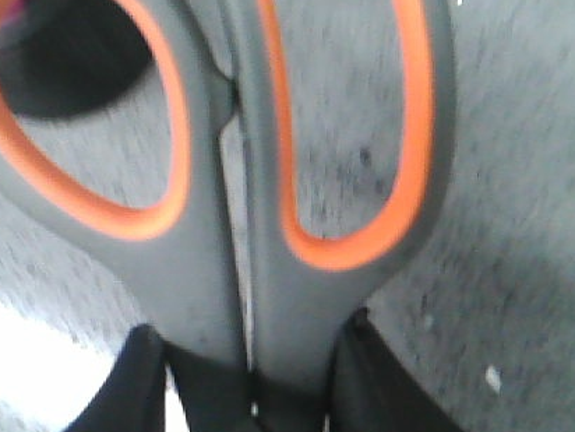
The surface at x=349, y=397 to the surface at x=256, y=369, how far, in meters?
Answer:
The surface at x=349, y=397 and the surface at x=256, y=369 are 0.030 meters apart.
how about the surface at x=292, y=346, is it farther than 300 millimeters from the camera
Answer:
No
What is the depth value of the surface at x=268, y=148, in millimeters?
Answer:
The surface at x=268, y=148 is at a depth of 106 millimeters.
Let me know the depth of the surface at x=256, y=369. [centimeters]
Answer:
Looking through the camera, the surface at x=256, y=369 is about 12.0 centimeters away.
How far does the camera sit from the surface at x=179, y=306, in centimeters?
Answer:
The surface at x=179, y=306 is at a depth of 11.0 centimeters.
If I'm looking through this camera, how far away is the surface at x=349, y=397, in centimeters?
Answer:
The surface at x=349, y=397 appears at a camera distance of 9.4 centimeters.
